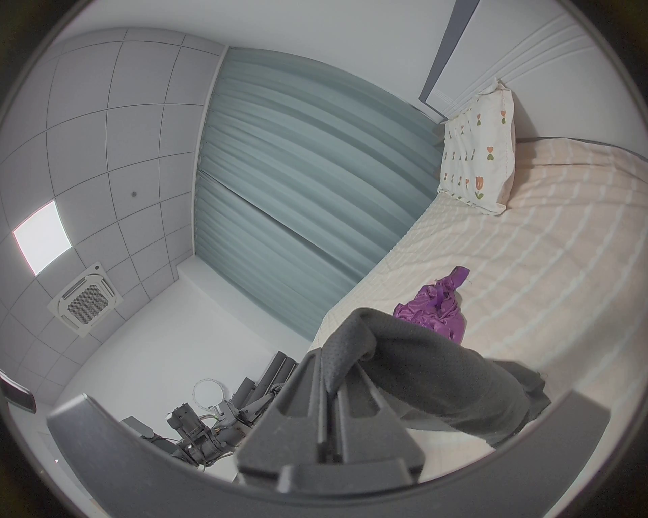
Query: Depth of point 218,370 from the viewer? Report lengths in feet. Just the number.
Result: 7.3
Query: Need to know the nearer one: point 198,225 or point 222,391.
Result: point 222,391
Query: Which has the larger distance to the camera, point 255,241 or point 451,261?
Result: point 255,241
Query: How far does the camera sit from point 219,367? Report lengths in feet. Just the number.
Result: 7.5
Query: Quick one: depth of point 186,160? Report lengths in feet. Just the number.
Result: 5.6
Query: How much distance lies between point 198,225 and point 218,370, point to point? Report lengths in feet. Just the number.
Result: 7.8
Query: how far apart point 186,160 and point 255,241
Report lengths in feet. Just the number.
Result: 4.7
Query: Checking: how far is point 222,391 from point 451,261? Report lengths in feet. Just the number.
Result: 10.6
